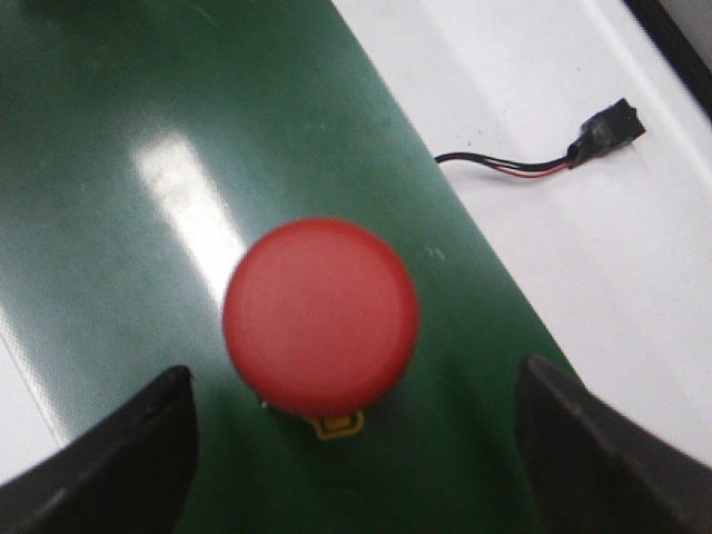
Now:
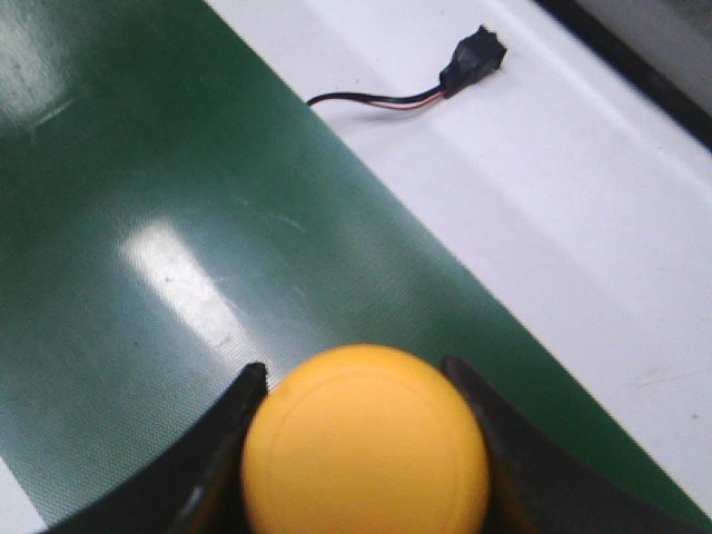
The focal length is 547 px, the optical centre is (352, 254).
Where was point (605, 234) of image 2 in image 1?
[704, 346]
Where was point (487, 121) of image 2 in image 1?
[608, 202]
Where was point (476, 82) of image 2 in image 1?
[603, 156]
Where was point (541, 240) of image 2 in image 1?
[641, 342]
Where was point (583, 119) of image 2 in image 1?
[704, 217]
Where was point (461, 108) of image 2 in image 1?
[583, 182]
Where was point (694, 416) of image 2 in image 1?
out of view
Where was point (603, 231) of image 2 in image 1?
[703, 343]
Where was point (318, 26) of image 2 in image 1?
[448, 61]
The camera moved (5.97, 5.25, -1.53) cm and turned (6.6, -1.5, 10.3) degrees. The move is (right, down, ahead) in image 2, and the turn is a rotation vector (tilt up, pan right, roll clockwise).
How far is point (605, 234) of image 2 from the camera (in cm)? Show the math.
In image 1: (704, 346)
Lens distortion: small
With the camera's turn undone = (704, 346) rotated by (-6.6, 1.5, -10.3) degrees = (749, 345)
Disparity in x = 749 - 605 = 144 px
Pixels from centre = 749 - 352 = 397 px
Depth = (focal length * move right - pixels from centre * move ahead) / disparity = (547 * 5.97 - 397 * (-1.53)) / 144 = (3265.59 - (-607.41)) / 144 = 3873 / 144 = 26.9 cm
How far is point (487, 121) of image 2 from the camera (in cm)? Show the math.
In image 1: (608, 202)
Lens distortion: small
With the camera's turn undone = (608, 202) rotated by (-6.6, 1.5, -10.3) degrees = (615, 218)
Disparity in x = 615 - 487 = 128 px
Pixels from centre = 615 - 352 = 263 px
Depth = (focal length * move right - pixels from centre * move ahead) / disparity = (547 * 5.97 - 263 * (-1.53)) / 128 = (3265.59 - (-402.39)) / 128 = 3667.98 / 128 = 28.7 cm
